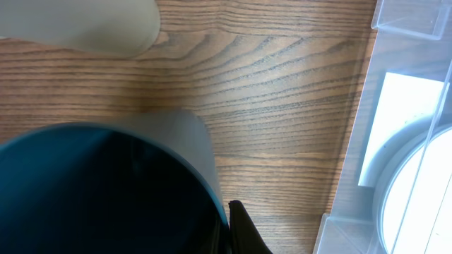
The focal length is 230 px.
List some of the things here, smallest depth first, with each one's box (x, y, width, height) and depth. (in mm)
- white cup: [0, 0, 160, 57]; 143 mm
- white round lid: [378, 128, 74, 126]; 237 mm
- clear plastic container: [314, 0, 138, 254]; 238 mm

